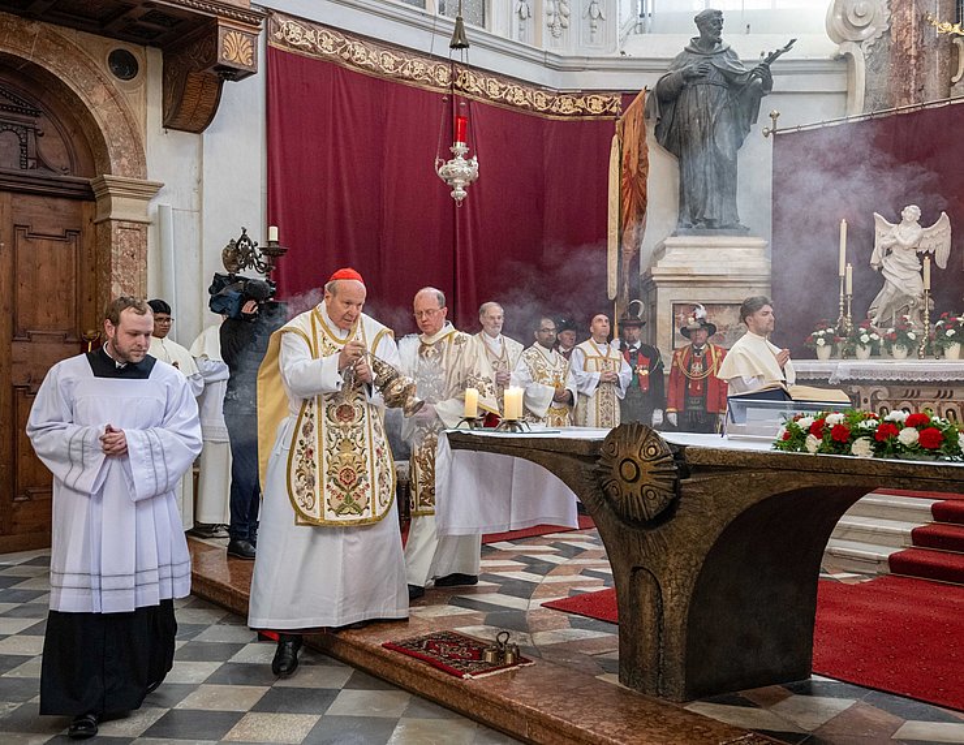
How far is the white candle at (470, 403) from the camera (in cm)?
411.3
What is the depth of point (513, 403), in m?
4.105
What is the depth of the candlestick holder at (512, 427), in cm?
412.9
